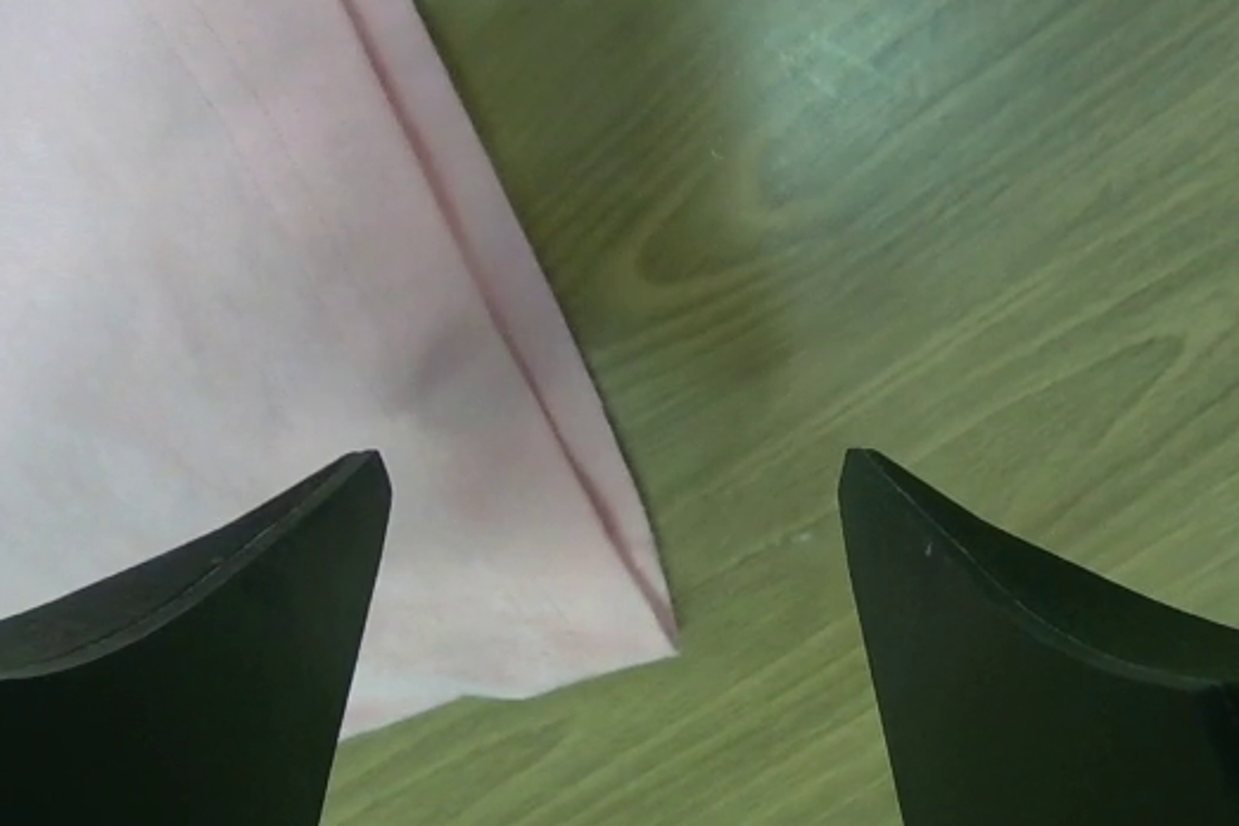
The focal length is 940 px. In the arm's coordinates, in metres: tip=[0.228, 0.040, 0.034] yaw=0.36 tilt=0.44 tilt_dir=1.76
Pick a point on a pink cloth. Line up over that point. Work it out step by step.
Pink cloth: pixel (205, 252)
Going straight down, the gripper lands at: (603, 407)
Error right in the picture: about -0.064 m
Error up in the picture: about 0.032 m
Picture right, in the arm's axes = (cos(yaw), sin(yaw)) = (cos(0.36), sin(0.36)) = (0.936, 0.352)
Picture up, in the arm's axes = (-sin(yaw), cos(yaw)) = (-0.352, 0.936)
Move = error right * picture right + error up * picture up = -0.064 * (0.936, 0.352) + 0.032 * (-0.352, 0.936) = (-0.071, 0.007) m
Target = tip + move = (0.228, 0.040) + (-0.071, 0.007) = (0.157, 0.047) m
Length of the move = sqrt((-0.071)^2 + 0.007^2) = 0.071 m
Lined up to begin with (within 0.02 m)? 0.071 >= 0.02, so no
